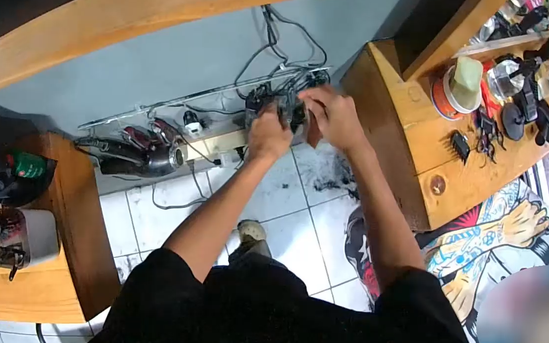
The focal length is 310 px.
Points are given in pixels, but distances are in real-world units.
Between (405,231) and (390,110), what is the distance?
22.0cm

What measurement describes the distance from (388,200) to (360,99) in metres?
0.27

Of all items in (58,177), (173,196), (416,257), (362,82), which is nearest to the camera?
(416,257)

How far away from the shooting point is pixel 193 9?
140mm

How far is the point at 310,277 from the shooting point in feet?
4.27

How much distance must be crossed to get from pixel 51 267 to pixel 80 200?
0.14m

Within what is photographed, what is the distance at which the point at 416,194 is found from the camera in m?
0.49

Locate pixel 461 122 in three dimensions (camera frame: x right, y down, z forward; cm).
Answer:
(35.8, -7.7, 49.4)

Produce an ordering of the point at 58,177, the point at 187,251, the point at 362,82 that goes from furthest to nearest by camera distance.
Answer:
the point at 362,82 > the point at 58,177 > the point at 187,251

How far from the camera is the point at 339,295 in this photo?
1.31m

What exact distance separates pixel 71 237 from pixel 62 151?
0.16 meters

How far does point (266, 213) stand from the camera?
131.9 centimetres

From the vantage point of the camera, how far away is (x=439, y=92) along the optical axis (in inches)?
18.60

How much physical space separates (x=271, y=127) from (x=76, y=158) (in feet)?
1.23

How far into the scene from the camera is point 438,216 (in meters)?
0.47

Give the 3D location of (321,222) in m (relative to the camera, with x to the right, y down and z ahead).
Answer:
(0.211, 0.230, 1.346)

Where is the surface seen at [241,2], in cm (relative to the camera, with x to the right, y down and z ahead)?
(-1.6, -9.2, 14.6)

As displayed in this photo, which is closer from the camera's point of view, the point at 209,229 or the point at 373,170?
the point at 209,229

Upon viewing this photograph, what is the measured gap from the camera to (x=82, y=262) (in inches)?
17.11

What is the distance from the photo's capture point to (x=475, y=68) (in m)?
0.40

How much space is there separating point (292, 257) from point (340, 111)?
38.89 inches

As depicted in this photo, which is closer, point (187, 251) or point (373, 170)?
point (187, 251)
